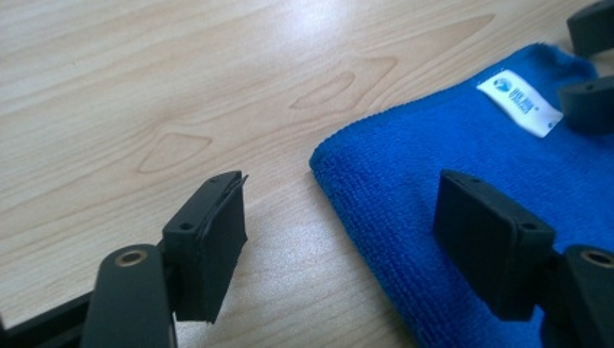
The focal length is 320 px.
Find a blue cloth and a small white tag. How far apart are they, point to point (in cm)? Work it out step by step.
Blue cloth: pixel (378, 163), depth: about 10.1 cm
Small white tag: pixel (509, 90), depth: about 14.2 cm
Difference in the image plane: about 7.7 cm
Depth difference = 14.2 - 10.1 = 4.1 cm
Distance = sqrt(difference in the image plane^2 + depth difference^2) = sqrt(7.7^2 + 4.1^2) = 8.7 cm
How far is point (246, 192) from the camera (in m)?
0.12
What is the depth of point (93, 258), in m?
0.11
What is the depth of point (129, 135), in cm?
13.1
